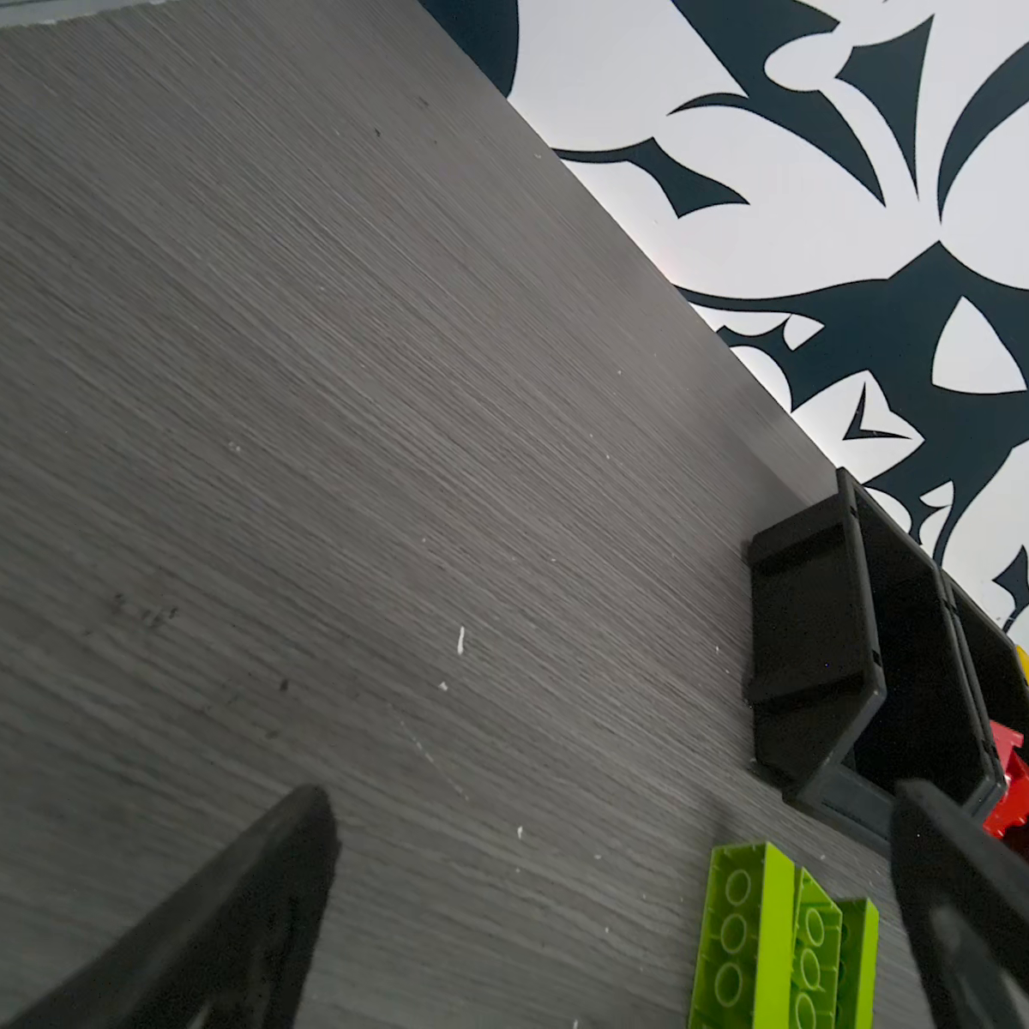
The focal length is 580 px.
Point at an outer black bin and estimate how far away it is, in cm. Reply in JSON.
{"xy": [862, 695], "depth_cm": 27.0}
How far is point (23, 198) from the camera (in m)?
0.185
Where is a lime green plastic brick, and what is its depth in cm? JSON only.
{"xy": [742, 983], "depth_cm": 21.6}
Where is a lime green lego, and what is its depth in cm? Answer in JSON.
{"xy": [816, 927], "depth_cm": 25.9}
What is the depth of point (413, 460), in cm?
24.4
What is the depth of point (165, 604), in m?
0.164
